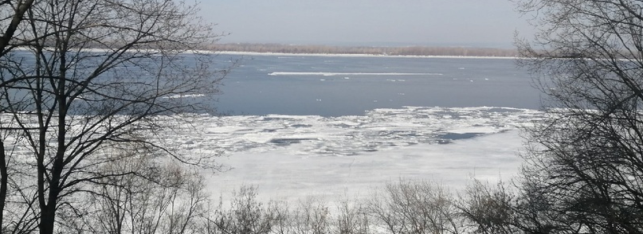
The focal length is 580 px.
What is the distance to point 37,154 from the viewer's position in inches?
215

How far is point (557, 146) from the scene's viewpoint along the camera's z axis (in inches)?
282

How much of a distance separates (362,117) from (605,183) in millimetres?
15541

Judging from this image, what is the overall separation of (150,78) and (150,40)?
227cm

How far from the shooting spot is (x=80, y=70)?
6048 millimetres

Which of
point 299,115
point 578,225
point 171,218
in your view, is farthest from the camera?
point 299,115

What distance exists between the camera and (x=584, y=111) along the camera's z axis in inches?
256

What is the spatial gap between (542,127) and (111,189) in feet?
25.5

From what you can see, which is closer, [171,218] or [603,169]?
[603,169]

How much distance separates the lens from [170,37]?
5826 millimetres

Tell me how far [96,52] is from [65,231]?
16.0 feet

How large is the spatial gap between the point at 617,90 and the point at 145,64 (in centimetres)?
499

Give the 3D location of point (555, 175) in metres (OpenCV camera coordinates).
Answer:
(2.83, 0.71, 7.07)

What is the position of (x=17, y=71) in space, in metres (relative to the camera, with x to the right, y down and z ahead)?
(-2.38, -0.36, 4.56)

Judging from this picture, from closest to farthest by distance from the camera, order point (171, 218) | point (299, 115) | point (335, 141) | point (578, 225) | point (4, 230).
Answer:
point (4, 230), point (578, 225), point (171, 218), point (335, 141), point (299, 115)

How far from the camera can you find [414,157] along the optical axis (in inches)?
614

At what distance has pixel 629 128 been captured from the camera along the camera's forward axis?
605 centimetres

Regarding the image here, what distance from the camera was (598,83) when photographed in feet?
21.3

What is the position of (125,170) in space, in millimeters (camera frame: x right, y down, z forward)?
(-3389, 930, 10096)

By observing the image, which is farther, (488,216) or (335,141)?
(335,141)

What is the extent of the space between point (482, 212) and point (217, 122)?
41.1 feet

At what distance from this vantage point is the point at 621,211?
5.75 meters

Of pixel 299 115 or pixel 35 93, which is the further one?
pixel 299 115
